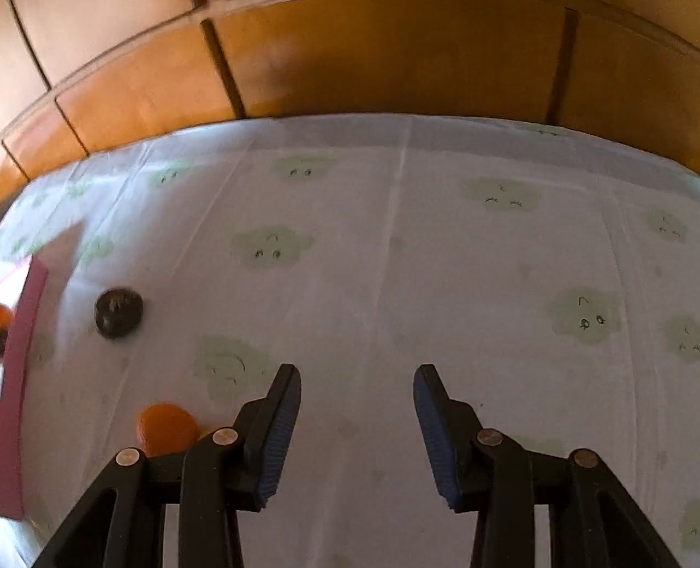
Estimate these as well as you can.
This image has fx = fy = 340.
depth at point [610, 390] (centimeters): 16
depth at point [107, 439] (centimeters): 18
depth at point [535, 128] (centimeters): 29
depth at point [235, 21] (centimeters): 27
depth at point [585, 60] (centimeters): 22
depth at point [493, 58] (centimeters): 26
